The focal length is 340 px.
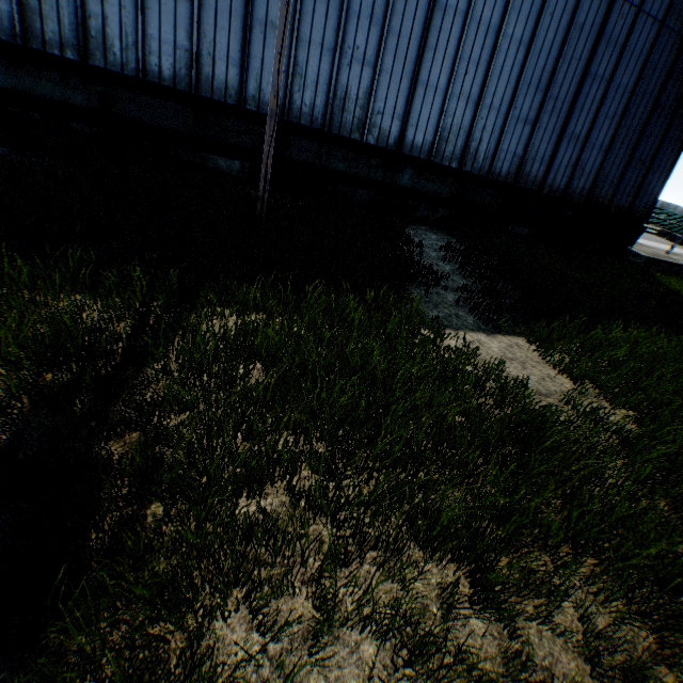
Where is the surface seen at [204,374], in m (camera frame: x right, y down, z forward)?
(-1.59, 0.38, 3.96)

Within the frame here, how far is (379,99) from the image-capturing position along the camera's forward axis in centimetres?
1224

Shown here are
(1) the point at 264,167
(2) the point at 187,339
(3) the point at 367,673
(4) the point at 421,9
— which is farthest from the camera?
(4) the point at 421,9

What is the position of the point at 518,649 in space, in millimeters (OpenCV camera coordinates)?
(1311, 2286, 2535)

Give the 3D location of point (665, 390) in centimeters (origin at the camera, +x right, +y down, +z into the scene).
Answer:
(662, 99, 698)

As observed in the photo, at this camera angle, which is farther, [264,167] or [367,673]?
[264,167]

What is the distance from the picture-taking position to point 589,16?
13.0m

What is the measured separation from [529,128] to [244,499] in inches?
684

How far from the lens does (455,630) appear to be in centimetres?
279

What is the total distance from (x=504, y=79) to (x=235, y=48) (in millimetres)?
9909

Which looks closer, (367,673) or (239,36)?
(367,673)

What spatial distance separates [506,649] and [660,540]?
2459 millimetres

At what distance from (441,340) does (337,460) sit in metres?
3.32

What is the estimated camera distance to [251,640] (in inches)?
95.3

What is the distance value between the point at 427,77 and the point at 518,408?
13.0m

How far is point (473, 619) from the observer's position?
2889mm

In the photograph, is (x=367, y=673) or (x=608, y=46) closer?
(x=367, y=673)

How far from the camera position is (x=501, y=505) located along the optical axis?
11.7 ft

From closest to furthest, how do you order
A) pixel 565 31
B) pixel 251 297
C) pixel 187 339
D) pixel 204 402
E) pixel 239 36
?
pixel 204 402
pixel 187 339
pixel 251 297
pixel 239 36
pixel 565 31

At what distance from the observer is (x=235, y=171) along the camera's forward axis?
12.0 metres

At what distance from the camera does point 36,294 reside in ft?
14.2

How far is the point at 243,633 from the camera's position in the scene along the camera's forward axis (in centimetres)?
244

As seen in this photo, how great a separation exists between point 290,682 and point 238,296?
426 cm
